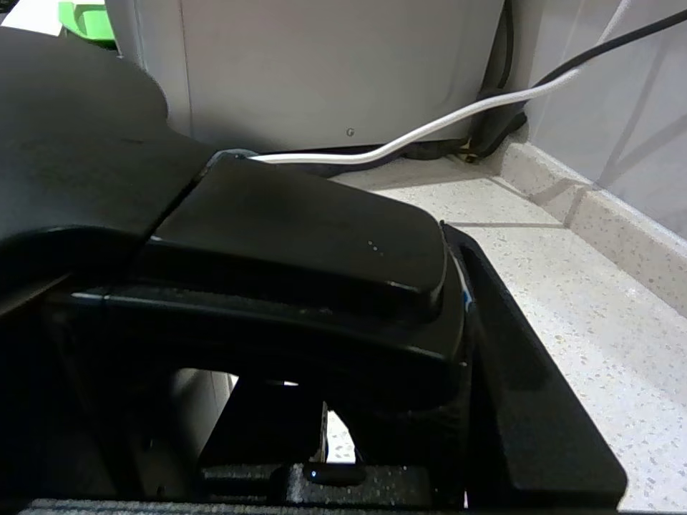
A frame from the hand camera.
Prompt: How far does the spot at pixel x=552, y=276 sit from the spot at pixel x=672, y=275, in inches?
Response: My estimate is 3.7 in.

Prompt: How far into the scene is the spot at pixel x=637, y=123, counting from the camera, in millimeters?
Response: Somewhere near 395 mm.

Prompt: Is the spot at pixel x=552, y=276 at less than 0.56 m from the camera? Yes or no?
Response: Yes

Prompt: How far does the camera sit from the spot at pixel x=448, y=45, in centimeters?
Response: It's 47.5 cm away.

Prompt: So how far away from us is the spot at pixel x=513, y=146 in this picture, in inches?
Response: About 20.7 in from the camera.

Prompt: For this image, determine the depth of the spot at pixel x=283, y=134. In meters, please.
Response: About 0.464 m.

